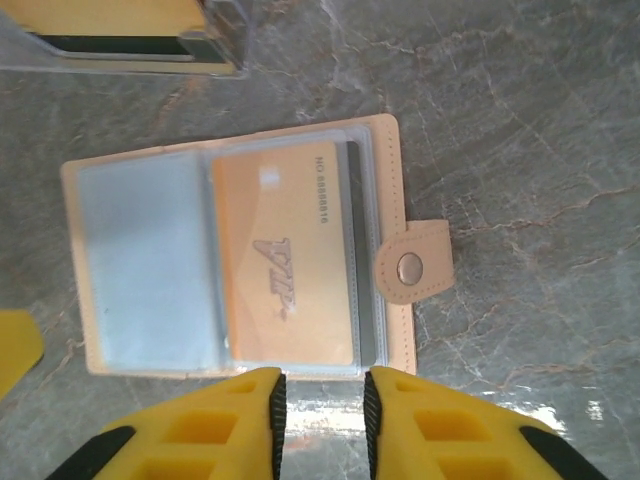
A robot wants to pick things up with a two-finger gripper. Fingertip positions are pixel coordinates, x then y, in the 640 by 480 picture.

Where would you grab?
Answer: [[355, 259], [486, 249]]

